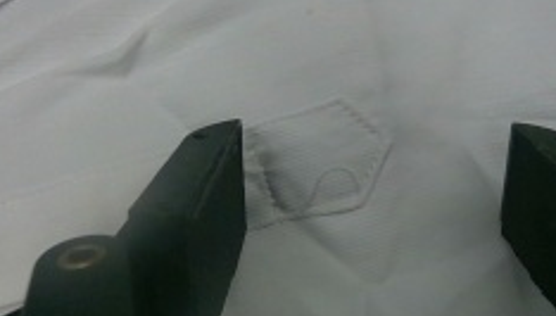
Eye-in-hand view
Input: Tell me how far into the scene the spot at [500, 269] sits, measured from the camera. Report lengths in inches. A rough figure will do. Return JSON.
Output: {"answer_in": 4}
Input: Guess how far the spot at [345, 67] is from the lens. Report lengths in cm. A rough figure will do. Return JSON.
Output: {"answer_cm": 12}
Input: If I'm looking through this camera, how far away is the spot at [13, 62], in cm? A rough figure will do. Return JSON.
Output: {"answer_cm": 13}
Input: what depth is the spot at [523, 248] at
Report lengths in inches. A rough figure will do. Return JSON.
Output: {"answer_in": 3}
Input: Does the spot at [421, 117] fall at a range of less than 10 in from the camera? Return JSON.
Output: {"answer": true}
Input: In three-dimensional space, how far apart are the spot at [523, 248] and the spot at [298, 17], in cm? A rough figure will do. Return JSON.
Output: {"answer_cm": 8}
